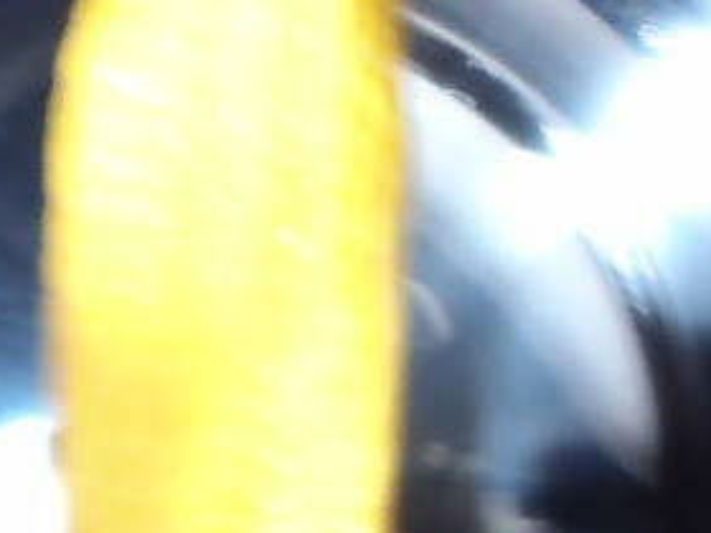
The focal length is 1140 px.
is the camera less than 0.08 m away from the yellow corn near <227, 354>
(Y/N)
N.

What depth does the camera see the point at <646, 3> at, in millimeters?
Around 144 mm.

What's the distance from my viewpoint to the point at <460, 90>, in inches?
Around 6.4 in.

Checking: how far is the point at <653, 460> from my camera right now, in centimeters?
Around 16.6 cm.

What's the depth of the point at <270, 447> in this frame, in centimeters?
Around 12.7 cm.

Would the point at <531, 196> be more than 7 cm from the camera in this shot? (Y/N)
Y.

